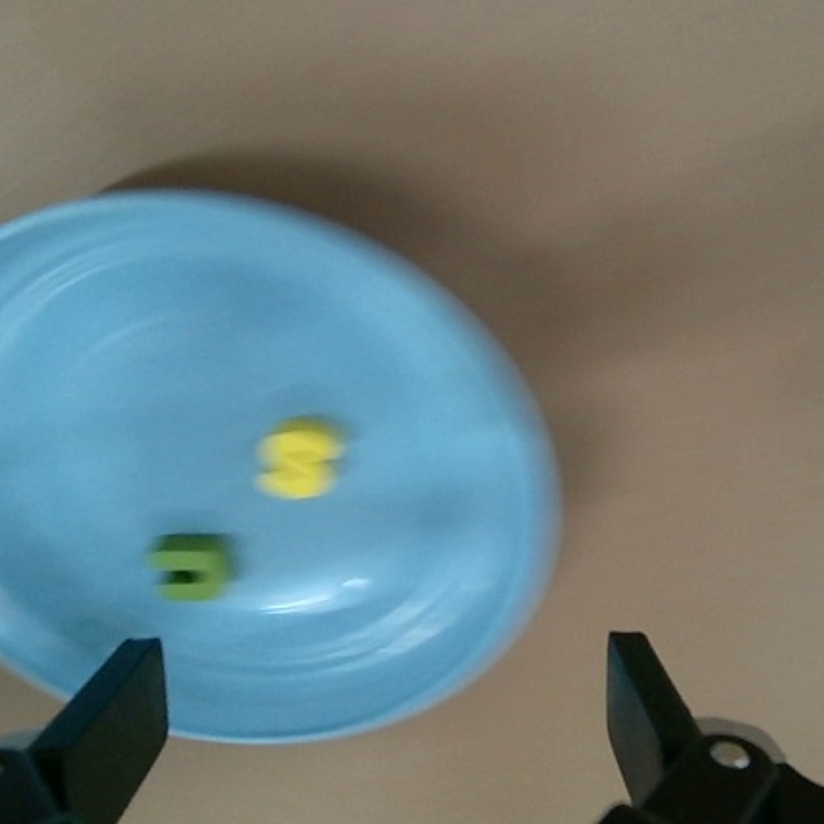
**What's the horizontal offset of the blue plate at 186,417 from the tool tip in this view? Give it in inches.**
Left: 2.7 inches

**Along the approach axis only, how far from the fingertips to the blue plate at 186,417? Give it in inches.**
2.7 inches

